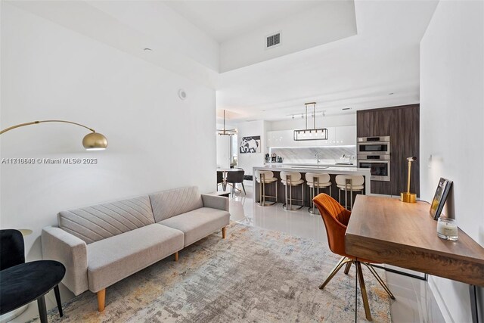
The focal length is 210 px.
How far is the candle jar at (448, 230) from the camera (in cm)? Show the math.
Edge pixels: (447, 217), (447, 240)
Real span: about 14.2 cm
Span in the image = 240 - 217 = 23 px
Distance from the camera = focal length * real span / span in the image = 210 * 14.2 / 23 = 129.7 cm
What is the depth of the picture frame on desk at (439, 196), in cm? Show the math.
Edge pixels: (446, 178), (433, 218)
Real span: about 34.3 cm
Span in the image = sqrt((446 - 433)^2 + (218 - 178)^2) = 42 px
Distance from the camera = focal length * real span / span in the image = 210 * 34.3 / 42 = 171.5 cm
